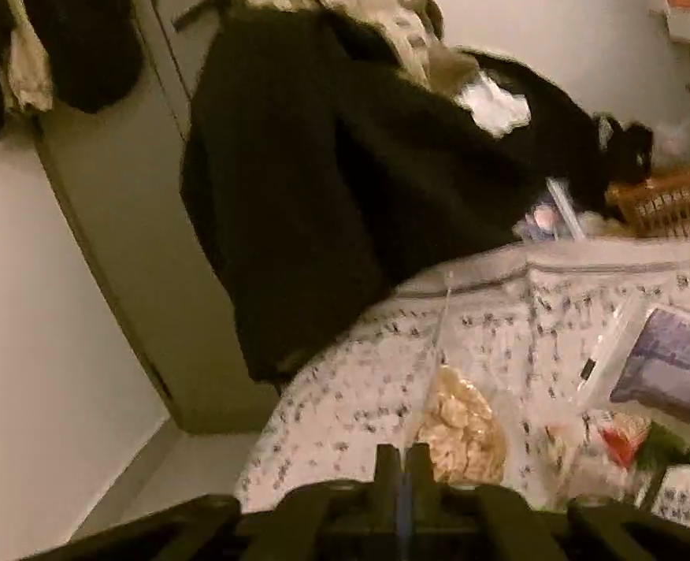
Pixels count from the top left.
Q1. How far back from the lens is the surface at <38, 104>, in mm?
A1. That's 1097 mm.

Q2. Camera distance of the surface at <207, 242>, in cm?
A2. I'd say 73.8 cm.

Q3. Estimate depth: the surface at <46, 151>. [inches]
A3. Its depth is about 54.0 in.

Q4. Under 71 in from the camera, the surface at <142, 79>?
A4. Yes.

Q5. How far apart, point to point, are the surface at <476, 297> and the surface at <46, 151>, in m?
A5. 1.260 m

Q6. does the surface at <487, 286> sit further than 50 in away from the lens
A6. No.

